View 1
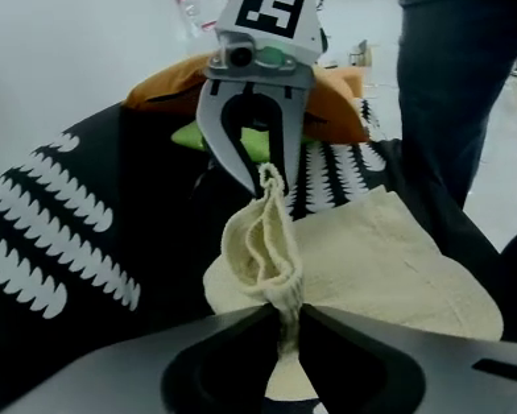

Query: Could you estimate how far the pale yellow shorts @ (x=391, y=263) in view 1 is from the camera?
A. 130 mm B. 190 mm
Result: B.
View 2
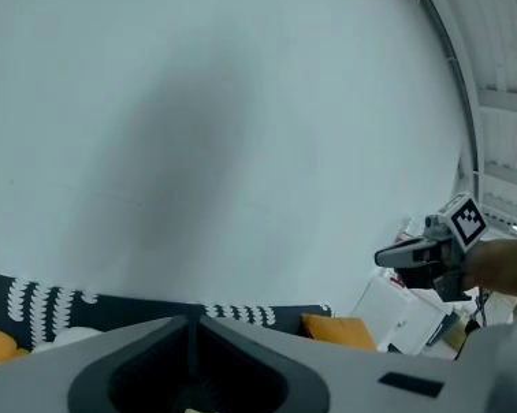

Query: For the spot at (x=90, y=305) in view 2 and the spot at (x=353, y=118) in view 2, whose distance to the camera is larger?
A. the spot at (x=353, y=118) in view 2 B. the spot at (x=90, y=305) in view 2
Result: A.
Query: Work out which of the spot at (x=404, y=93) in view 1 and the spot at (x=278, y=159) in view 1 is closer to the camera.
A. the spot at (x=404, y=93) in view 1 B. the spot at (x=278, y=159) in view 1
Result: B.
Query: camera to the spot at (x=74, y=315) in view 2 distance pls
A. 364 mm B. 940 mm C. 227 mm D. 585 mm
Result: A.
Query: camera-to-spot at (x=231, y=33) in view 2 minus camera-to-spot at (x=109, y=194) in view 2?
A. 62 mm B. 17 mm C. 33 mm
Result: A.
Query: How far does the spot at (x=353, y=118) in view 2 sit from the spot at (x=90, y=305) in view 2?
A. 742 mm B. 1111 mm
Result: B.
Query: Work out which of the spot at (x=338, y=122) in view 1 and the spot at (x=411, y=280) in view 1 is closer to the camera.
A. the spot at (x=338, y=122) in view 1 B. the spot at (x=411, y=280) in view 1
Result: B.
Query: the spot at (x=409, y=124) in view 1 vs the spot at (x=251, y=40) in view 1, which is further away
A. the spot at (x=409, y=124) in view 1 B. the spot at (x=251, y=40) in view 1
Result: A.
